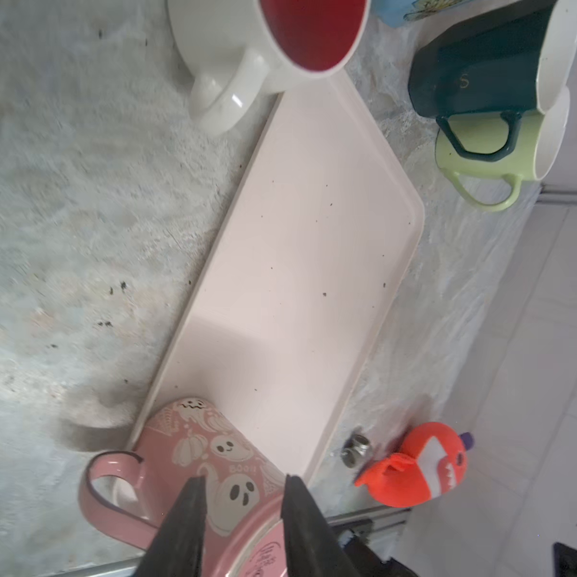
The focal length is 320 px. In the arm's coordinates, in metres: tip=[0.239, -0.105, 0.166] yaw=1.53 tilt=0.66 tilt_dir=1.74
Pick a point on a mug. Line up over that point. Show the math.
Mug: at (215, 463)
Where the gripper would land: (95, 321)
Offset right in the picture ≈ 0.041 m
Offset up in the picture ≈ -0.077 m
Picture right, in the arm's axes = (cos(yaw), sin(yaw)) = (cos(1.53), sin(1.53)) = (0.041, 0.999)
Picture up, in the arm's axes = (-sin(yaw), cos(yaw)) = (-0.999, 0.041)
Move = offset right × picture right + offset up × picture up = 0.041 × (0.041, 0.999) + (-0.077) × (-0.999, 0.041) = (0.079, 0.038) m
Goal = tip + move = (0.239, -0.105) + (0.079, 0.038) = (0.318, -0.067) m
Distance to move = √(0.079² + 0.038²) = 0.088 m
Lined up before the move (within 0.02 m)? 0.088 ≥ 0.02, so no
